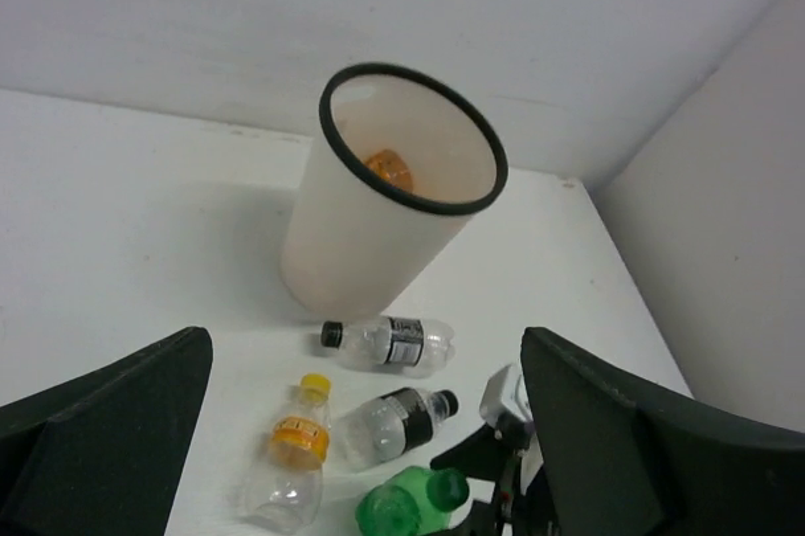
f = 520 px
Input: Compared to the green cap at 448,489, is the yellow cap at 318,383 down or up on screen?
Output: up
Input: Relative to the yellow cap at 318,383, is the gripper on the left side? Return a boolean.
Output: false
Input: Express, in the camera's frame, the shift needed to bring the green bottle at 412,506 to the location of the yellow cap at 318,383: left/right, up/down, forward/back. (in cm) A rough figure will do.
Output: left by 9 cm, up by 9 cm, forward by 10 cm
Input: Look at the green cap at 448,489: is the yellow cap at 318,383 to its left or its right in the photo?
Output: left
